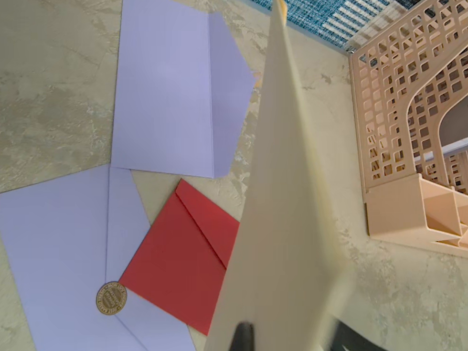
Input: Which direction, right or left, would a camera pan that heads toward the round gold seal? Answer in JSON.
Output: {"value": "left"}
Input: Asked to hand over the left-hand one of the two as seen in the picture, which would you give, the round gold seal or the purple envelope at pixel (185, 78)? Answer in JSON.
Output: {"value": "the round gold seal"}
